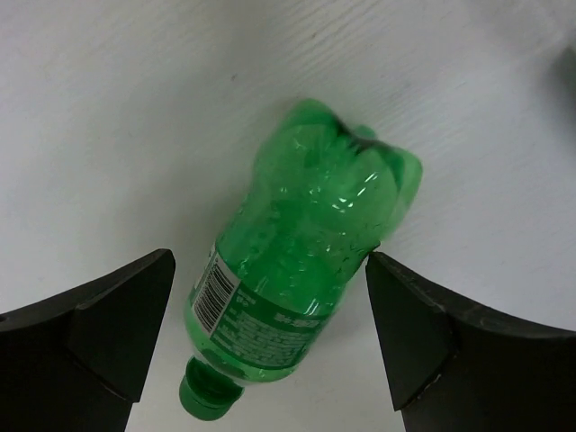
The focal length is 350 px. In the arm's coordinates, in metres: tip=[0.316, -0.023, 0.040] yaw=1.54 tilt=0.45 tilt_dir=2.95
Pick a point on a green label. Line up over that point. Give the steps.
Green label: at (268, 337)
Where the gripper would land: (268, 259)
Offset right in the image ≈ -0.002 m
Offset up in the image ≈ -0.013 m
Image right, in the arm's axes = (cos(yaw), sin(yaw)) = (cos(1.54), sin(1.54)) = (0.031, 1.000)
Image up, in the arm's axes = (-sin(yaw), cos(yaw)) = (-1.000, 0.031)
Move = offset right × image right + offset up × image up = -0.002 × (0.031, 1.000) + (-0.013) × (-1.000, 0.031) = (0.013, -0.002) m
Goal = tip + move = (0.316, -0.023) + (0.013, -0.002) = (0.329, -0.025) m
Length of the move = √(0.013² + (-0.002)²) = 0.013 m
Already lined up (within 0.02 m)? 0.013 < 0.02, so yes
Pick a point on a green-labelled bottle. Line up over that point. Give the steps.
Green-labelled bottle: at (333, 189)
Where the gripper would land: (268, 259)
Offset right in the image ≈ 0.022 m
Offset up in the image ≈ 0.036 m
Image right, in the arm's axes = (cos(yaw), sin(yaw)) = (cos(1.54), sin(1.54)) = (0.031, 1.000)
Image up, in the arm's axes = (-sin(yaw), cos(yaw)) = (-1.000, 0.031)
Move = offset right × image right + offset up × image up = 0.022 × (0.031, 1.000) + 0.036 × (-1.000, 0.031) = (-0.035, 0.023) m
Goal = tip + move = (0.316, -0.023) + (-0.035, 0.023) = (0.281, 0.000) m
Length of the move = √((-0.035)² + 0.023²) = 0.042 m
Already lined up (within 0.02 m)? 0.042 ≥ 0.02, so no
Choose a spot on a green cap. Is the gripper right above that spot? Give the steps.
Green cap: at (209, 393)
Where the gripper would land: (268, 259)
Offset right in the image ≈ -0.027 m
Offset up in the image ≈ -0.049 m
Image right, in the arm's axes = (cos(yaw), sin(yaw)) = (cos(1.54), sin(1.54)) = (0.031, 1.000)
Image up, in the arm's axes = (-sin(yaw), cos(yaw)) = (-1.000, 0.031)
Move = offset right × image right + offset up × image up = -0.027 × (0.031, 1.000) + (-0.049) × (-1.000, 0.031) = (0.048, -0.029) m
Goal = tip + move = (0.316, -0.023) + (0.048, -0.029) = (0.364, -0.052) m
Length of the move = √(0.048² + (-0.029)²) = 0.056 m
Lined up (within 0.02 m)? 0.056 ≥ 0.02, so no
